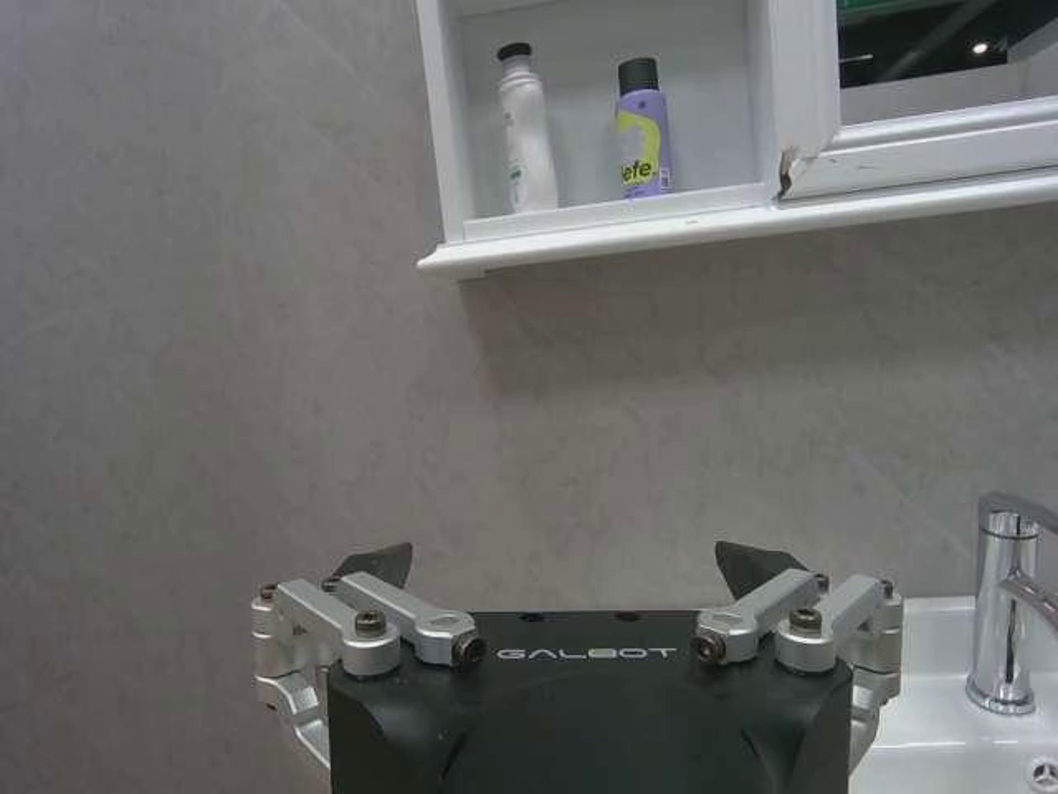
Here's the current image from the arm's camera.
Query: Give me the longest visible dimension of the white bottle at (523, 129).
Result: 13.4cm
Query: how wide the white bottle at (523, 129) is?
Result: 3.8cm
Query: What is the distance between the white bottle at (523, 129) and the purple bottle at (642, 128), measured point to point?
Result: 10.2cm
